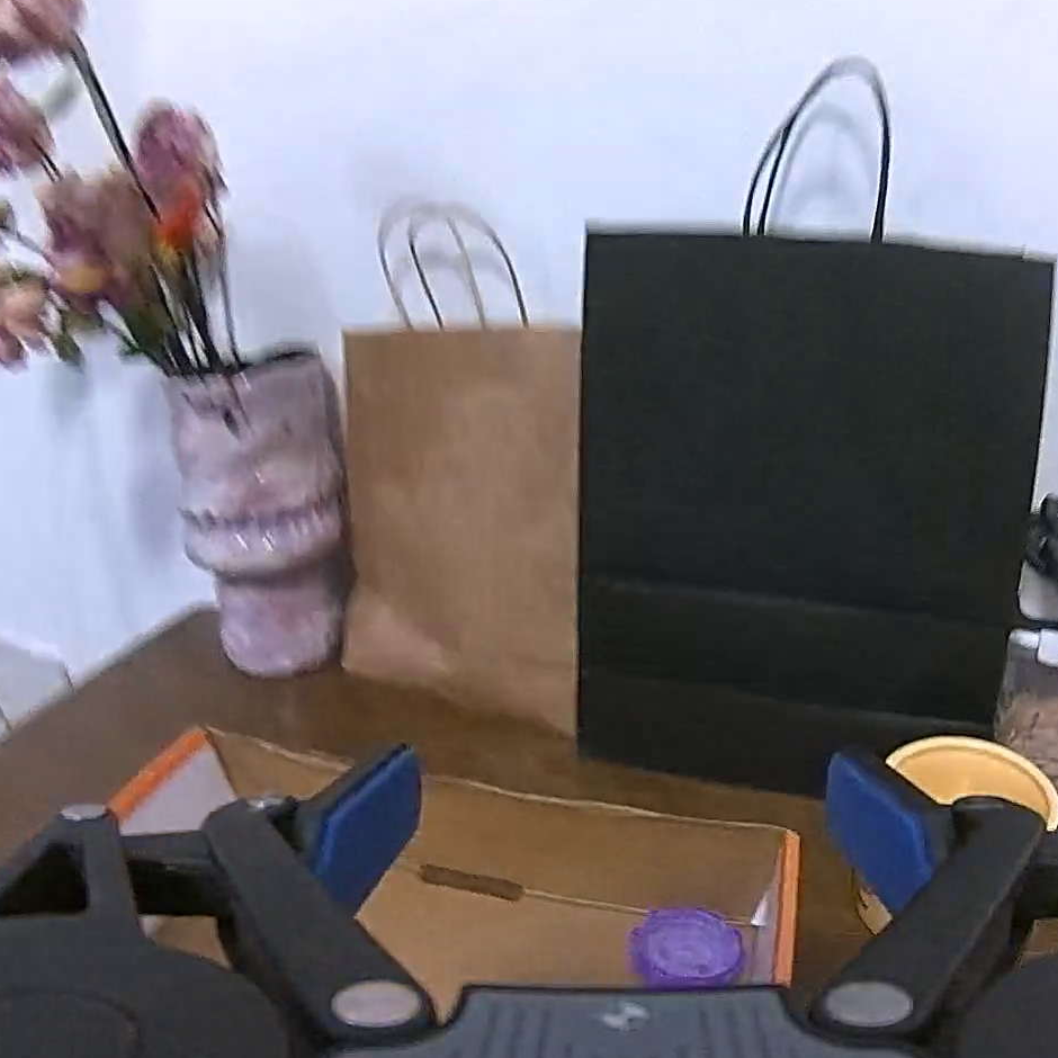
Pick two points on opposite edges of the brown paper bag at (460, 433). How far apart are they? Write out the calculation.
Actual span ≈ 35.2 cm
Endpoints: (458, 701), (463, 208)
Span in the image = √((463 − 458)² + (701 − 208)²) = 493 px
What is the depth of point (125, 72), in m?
0.578
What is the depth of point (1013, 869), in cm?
7.5
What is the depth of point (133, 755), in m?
0.511
